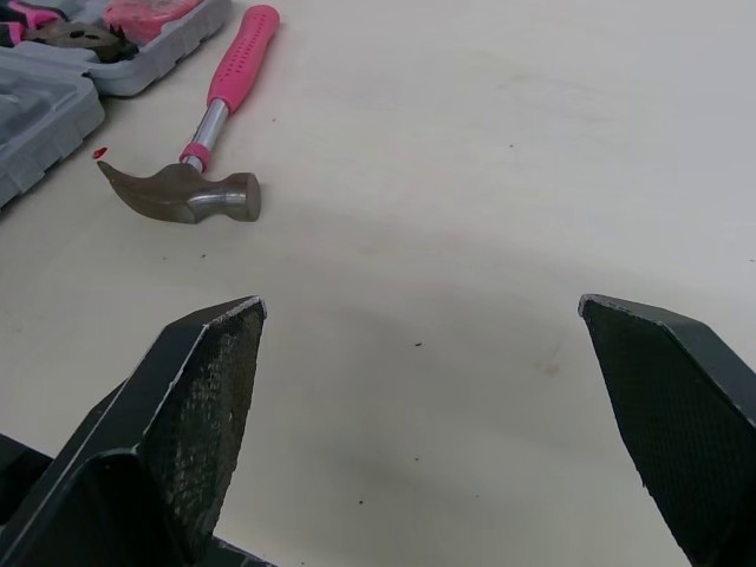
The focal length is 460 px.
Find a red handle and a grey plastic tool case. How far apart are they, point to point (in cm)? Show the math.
Red handle: at (234, 76), depth ≈ 23.9 cm
Grey plastic tool case: at (51, 85), depth ≈ 23.2 cm
Offset in the image plane ≈ 9.3 cm
Depth offset = 23.9 - 23.2 = 0.7 cm
Straight-line distance = √(offset in the image plane² + depth offset²) = √(9.3² + 0.7²) = 9.3 cm
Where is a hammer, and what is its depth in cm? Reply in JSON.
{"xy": [174, 195], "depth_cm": 18.9}
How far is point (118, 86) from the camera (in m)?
0.241
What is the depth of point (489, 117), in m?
0.228
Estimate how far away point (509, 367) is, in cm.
14.1
